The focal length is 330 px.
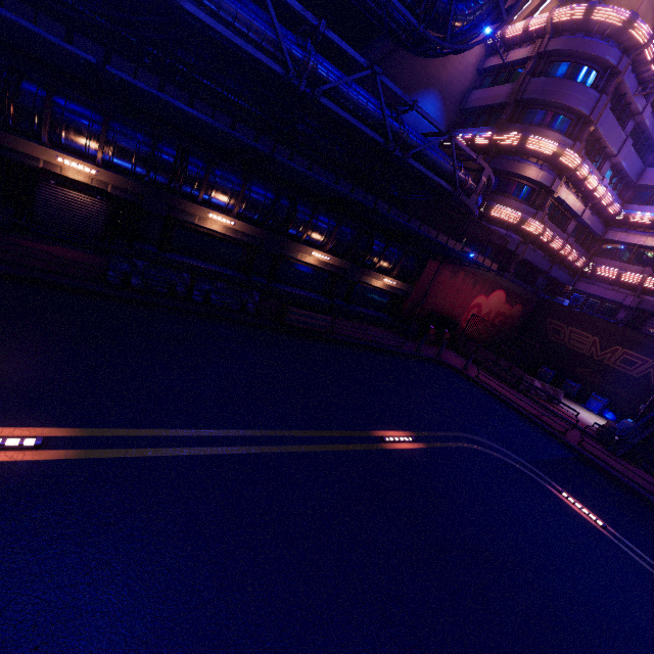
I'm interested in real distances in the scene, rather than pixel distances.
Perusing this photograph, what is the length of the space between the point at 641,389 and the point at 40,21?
3414cm

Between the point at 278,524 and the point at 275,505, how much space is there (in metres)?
0.35

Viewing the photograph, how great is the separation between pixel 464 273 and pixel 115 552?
74.6 ft

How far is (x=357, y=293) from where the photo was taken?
1998 cm

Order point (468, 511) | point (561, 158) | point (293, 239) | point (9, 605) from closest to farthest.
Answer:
point (9, 605), point (468, 511), point (293, 239), point (561, 158)

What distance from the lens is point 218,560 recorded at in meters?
4.18

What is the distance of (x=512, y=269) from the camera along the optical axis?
24641 mm

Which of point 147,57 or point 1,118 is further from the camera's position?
point 147,57

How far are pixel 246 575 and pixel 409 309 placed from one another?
738 inches

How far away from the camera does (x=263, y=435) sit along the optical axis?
6.80m

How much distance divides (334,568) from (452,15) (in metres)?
23.7

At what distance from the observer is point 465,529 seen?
6.55 meters

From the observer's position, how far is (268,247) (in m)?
15.4

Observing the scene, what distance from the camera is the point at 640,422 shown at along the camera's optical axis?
1461cm

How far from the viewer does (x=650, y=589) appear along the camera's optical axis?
7105 mm

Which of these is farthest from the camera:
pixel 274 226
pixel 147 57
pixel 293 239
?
pixel 293 239

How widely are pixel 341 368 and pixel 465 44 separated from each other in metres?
19.0

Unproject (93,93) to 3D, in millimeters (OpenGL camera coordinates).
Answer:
(-6940, 6940, -9719)

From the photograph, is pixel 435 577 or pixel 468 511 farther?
pixel 468 511

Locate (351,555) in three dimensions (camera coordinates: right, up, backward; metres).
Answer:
(0.37, -3.49, -5.00)

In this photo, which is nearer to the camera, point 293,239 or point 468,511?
point 468,511

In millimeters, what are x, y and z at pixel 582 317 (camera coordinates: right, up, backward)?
(19521, 740, -24938)

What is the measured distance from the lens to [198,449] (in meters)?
5.78
